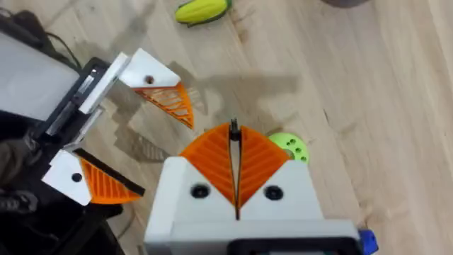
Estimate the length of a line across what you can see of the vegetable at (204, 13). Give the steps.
Real span ≈ 8.0 cm
Edges: (175, 13), (225, 13)
Span in pixels = 225 − 175 = 50 px
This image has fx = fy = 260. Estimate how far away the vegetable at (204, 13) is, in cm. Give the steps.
Depth = focal length × real span / span in pixels = 260 × 8.0 / 50 = 41.6 cm
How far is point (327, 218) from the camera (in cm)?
49.9
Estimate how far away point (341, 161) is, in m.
0.48
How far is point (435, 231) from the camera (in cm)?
51.3
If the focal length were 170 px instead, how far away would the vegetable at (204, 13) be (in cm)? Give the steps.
Depth = focal length × real span / span in pixels = 170 × 8.0 / 50 = 27.2 cm
